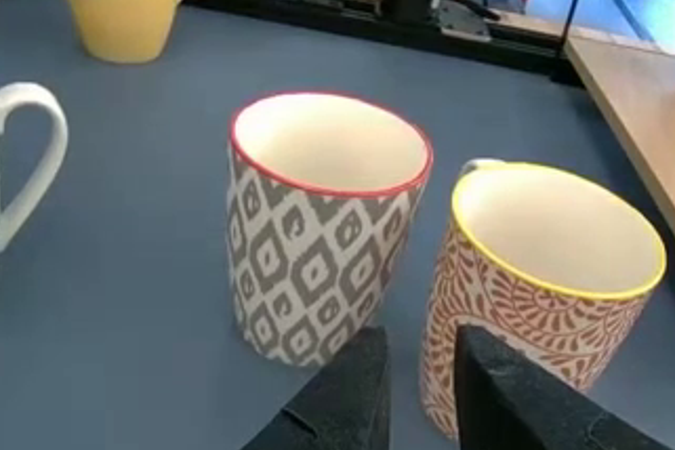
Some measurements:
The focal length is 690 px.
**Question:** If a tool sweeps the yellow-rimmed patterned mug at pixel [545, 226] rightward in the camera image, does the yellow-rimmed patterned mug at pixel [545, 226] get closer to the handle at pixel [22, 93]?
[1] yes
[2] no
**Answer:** [2]

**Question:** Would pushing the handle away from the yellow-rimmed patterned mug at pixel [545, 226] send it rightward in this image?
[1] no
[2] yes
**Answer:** [1]

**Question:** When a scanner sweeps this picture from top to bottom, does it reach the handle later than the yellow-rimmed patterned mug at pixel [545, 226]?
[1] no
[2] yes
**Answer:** [1]

